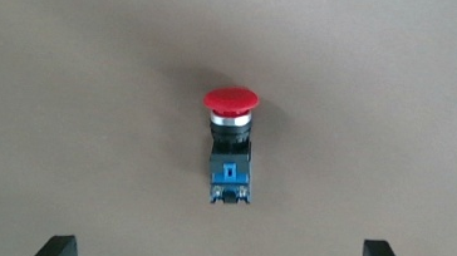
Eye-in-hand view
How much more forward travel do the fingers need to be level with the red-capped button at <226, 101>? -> 17.5cm
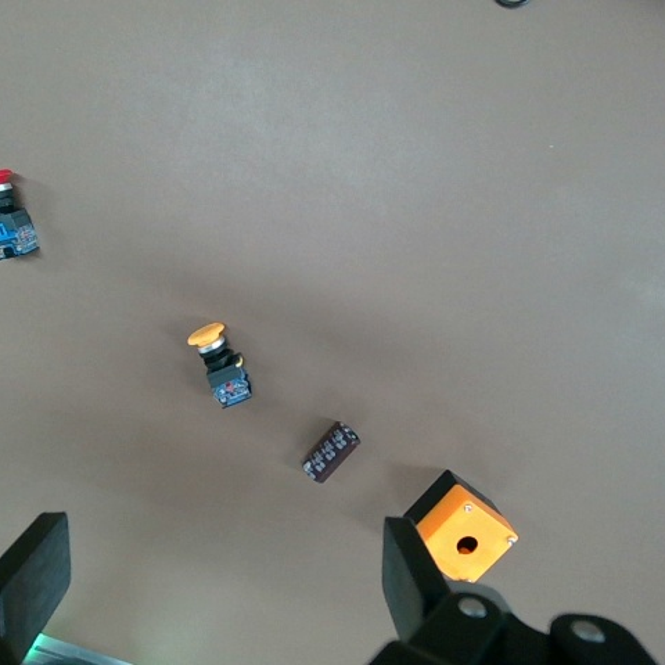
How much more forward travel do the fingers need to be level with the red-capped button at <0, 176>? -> 34.4cm
